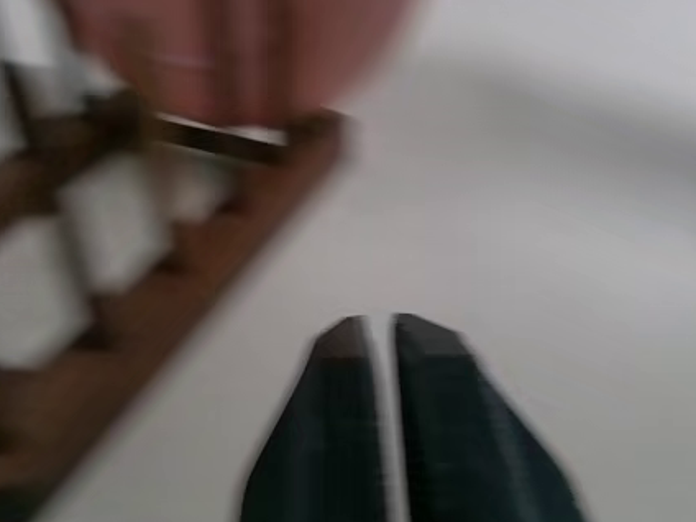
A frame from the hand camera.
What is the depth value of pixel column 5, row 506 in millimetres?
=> 148
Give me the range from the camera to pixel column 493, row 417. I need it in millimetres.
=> 73
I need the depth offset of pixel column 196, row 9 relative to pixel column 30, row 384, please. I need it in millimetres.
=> 76
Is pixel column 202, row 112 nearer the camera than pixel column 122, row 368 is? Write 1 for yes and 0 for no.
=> 0
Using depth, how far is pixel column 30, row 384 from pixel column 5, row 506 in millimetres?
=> 31
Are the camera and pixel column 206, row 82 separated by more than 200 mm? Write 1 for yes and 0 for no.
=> 1
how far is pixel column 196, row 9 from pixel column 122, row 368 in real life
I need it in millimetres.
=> 139
